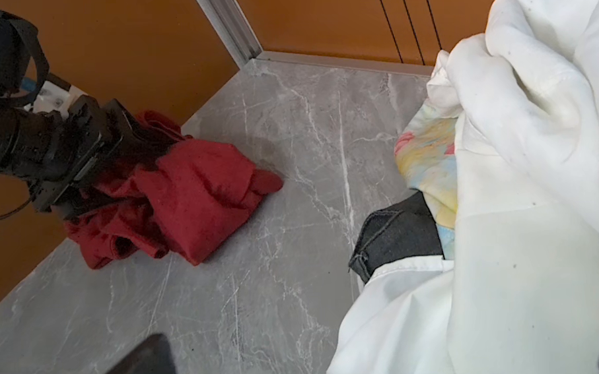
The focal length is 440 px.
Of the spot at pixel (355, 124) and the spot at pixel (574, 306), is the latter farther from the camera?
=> no
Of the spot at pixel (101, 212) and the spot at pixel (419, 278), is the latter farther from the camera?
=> no
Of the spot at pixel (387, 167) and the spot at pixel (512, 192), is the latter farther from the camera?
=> no
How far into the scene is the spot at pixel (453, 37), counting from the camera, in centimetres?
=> about 52.5cm
